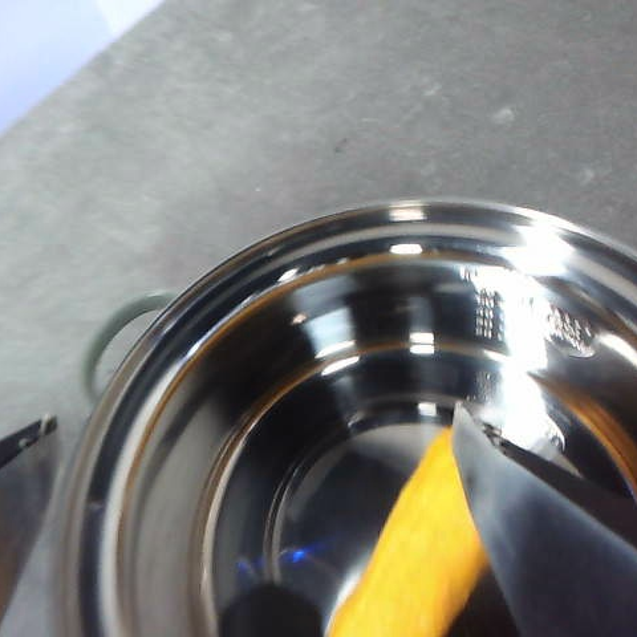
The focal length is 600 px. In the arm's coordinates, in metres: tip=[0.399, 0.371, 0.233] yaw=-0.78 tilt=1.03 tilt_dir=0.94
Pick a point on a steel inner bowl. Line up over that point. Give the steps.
Steel inner bowl: at (258, 431)
Where the gripper would land: (361, 614)
Error right in the picture: about -0.038 m
Error up in the picture: about 0.074 m
Picture right, in the arm's axes = (cos(yaw), sin(yaw)) = (cos(-0.78), sin(-0.78)) = (0.711, -0.703)
Picture up, in the arm's axes = (-sin(yaw), cos(yaw)) = (0.703, 0.711)
Move = error right * picture right + error up * picture up = -0.038 * (0.711, -0.703) + 0.074 * (0.703, 0.711) = (0.025, 0.079) m
Target = tip + move = (0.399, 0.371) + (0.025, 0.079) = (0.424, 0.450) m
Length of the move = sqrt(0.025^2 + 0.079^2) = 0.083 m
Lined up before the move (within 0.02 m)? 0.083 >= 0.02, so no
